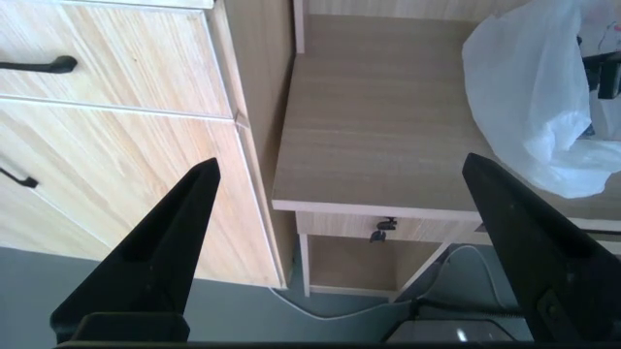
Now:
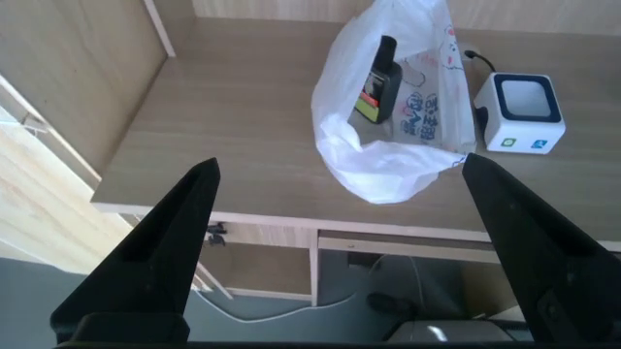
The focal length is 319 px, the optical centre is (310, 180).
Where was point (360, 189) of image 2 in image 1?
[566, 184]
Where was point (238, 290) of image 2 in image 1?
[319, 287]
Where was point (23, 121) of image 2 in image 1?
[236, 118]
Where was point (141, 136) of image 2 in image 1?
[300, 133]
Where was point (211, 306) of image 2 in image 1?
[287, 304]
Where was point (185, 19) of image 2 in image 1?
[307, 16]
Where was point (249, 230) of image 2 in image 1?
[408, 226]
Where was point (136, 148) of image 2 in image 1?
[300, 145]
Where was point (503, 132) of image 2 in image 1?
out of view
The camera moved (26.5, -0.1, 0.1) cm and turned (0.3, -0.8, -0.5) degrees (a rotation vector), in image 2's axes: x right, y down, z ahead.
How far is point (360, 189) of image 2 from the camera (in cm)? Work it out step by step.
Same point in image 1: (566, 184)
Lens distortion: small
Without the rotation = (566, 184) rotated by (-0.3, 0.8, 0.5) degrees = (573, 188)
Shift in x = 573 − 360 = 213 px
Pixels from centre = 573 − 310 = 263 px
Depth = (focal length × move right − pixels from centre × move ahead) ÷ shift = (319 × 26.5 − 263 × 0.1) ÷ 213 = (8453.5 − 26.3) ÷ 213 = 8427.2 ÷ 213 = 39.6 cm
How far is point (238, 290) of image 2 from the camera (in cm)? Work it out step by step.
Same point in image 1: (319, 287)
Lens distortion: small
Without the rotation = (319, 287) rotated by (-0.3, 0.8, 0.5) degrees = (323, 289)
Shift in x = 323 − 238 = 85 px
Pixels from centre = 323 − 310 = 13 px
Depth = (focal length × move right − pixels from centre × move ahead) ÷ shift = (319 × 26.5 − 13 × 0.1) ÷ 85 = (8453.5 − 1.3) ÷ 85 = 8452.2 ÷ 85 = 99.4 cm
